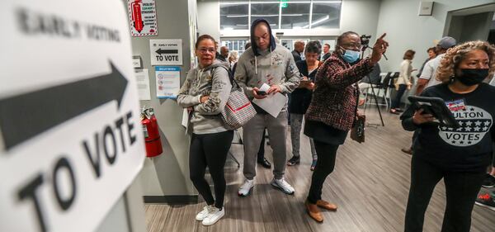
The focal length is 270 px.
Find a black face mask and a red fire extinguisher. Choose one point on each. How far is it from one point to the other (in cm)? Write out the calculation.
Black face mask: at (472, 76), depth ≈ 150.7 cm
Red fire extinguisher: at (151, 133), depth ≈ 211.3 cm
Difference across the image ≈ 201.4 cm
Depth difference = 211.3 − 150.7 = 60.6 cm
Straight-line distance = √(difference across the image² + depth difference²) = √(201.4² + 60.6²) = 210.3 cm
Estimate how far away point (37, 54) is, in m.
0.561
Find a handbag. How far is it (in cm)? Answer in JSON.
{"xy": [237, 106], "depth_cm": 196.0}
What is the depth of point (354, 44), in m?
1.879
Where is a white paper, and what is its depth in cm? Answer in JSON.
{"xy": [271, 103], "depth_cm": 229.3}
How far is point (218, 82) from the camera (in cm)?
188.7
